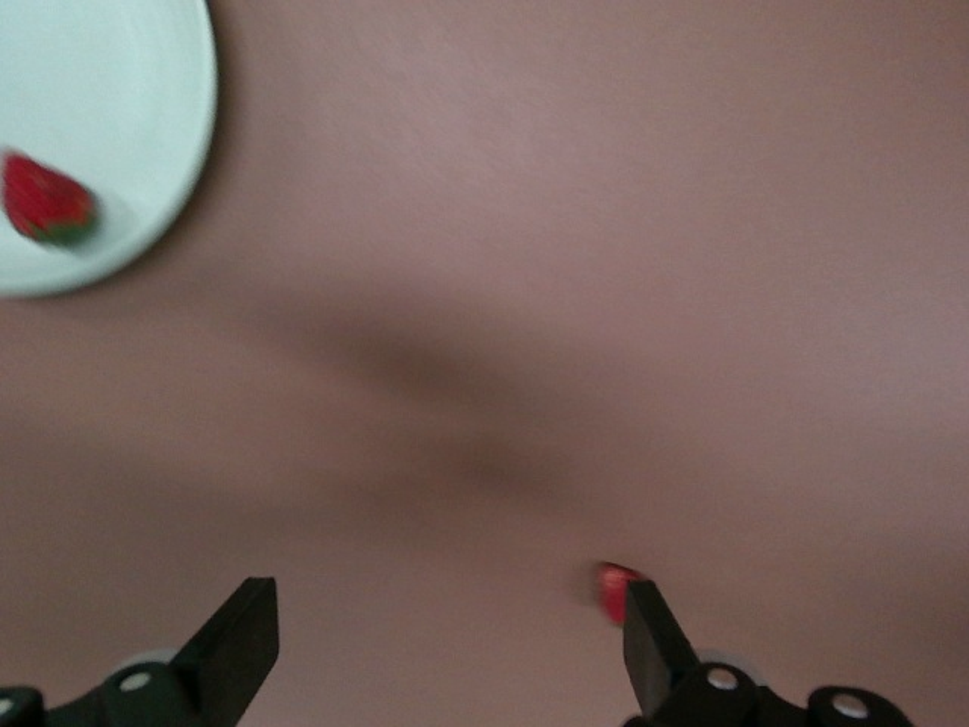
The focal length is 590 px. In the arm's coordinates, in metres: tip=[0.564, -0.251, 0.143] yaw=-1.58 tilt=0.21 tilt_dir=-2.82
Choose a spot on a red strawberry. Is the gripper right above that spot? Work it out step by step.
Red strawberry: pixel (49, 208)
Where the gripper would land: (448, 409)
Gap right in the picture ~ -0.163 m
Gap up in the picture ~ 0.107 m
Picture right, in the arm's axes = (cos(yaw), sin(yaw)) = (cos(-1.58), sin(-1.58)) = (-0.009, -1.000)
Picture up, in the arm's axes = (-sin(yaw), cos(yaw)) = (1.000, -0.009)
Move = gap right * picture right + gap up * picture up = -0.163 * (-0.009, -1.000) + 0.107 * (1.000, -0.009) = (0.108, 0.162) m
New position = tip + move = (0.564, -0.251) + (0.108, 0.162) = (0.672, -0.089) m
Length of the move = sqrt(0.108**2 + 0.162**2) = 0.195 m
Lined up (within 0.02 m)? 0.195 >= 0.02, so no
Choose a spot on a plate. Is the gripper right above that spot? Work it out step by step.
Plate: pixel (109, 82)
Where the gripper would land: (448, 409)
Gap right in the picture ~ -0.141 m
Gap up in the picture ~ 0.159 m
Picture right, in the arm's axes = (cos(yaw), sin(yaw)) = (cos(-1.58), sin(-1.58)) = (-0.009, -1.000)
Picture up, in the arm's axes = (-sin(yaw), cos(yaw)) = (1.000, -0.009)
Move = gap right * picture right + gap up * picture up = -0.141 * (-0.009, -1.000) + 0.159 * (1.000, -0.009) = (0.160, 0.140) m
New position = tip + move = (0.564, -0.251) + (0.160, 0.140) = (0.724, -0.111) m
Length of the move = sqrt(0.160**2 + 0.140**2) = 0.213 m
Lined up (within 0.02 m)? 0.213 >= 0.02, so no
